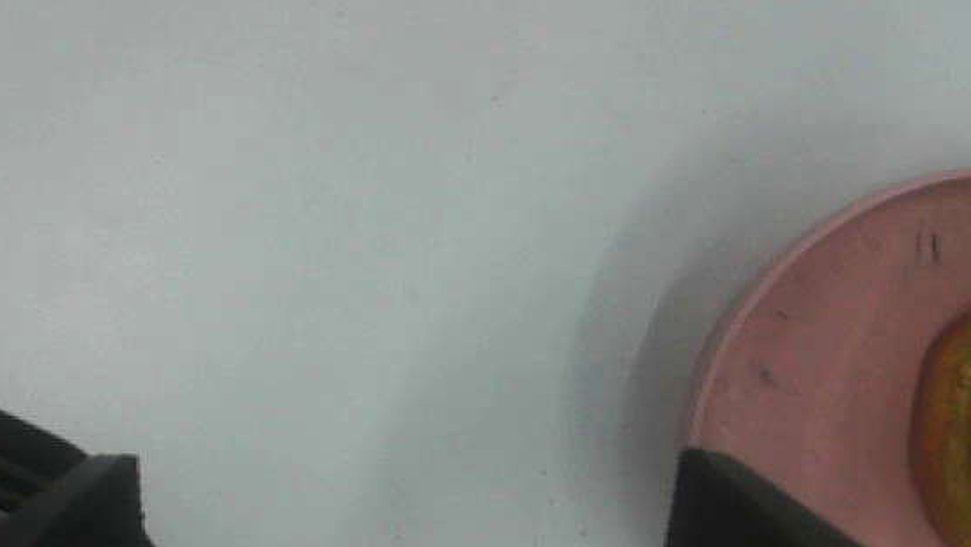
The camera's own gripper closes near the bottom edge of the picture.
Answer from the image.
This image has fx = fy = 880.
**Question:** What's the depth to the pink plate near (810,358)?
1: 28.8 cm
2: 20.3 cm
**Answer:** 1

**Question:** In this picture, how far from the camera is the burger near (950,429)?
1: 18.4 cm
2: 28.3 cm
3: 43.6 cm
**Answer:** 2

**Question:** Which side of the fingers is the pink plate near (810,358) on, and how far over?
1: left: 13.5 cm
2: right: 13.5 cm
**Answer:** 2

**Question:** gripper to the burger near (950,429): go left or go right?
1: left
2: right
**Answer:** 2

